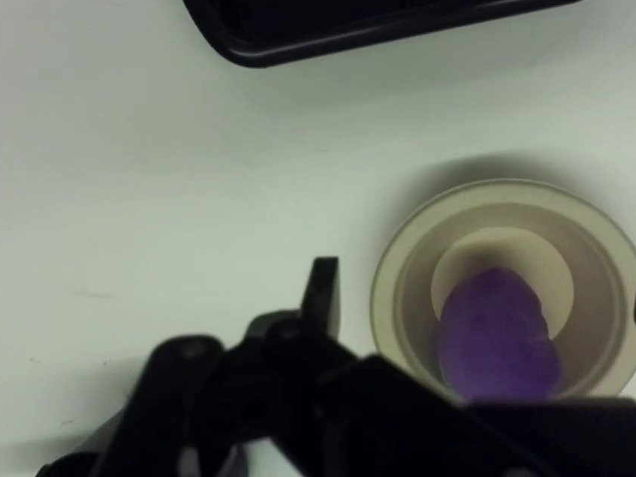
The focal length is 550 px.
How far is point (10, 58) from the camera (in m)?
0.368
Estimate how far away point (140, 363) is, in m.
0.404
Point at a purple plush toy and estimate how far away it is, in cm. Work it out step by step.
Location: (496, 348)
Opposite edges: (440, 361), (546, 324)
Span in the image = √((546 - 440)² + (361 - 324)²) = 112 px
Physical span ≈ 6.2 cm
Depth = focal length · physical span / span in the image = 550 · 6.2 / 112 = 30.4 cm
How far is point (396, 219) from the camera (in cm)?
35.6
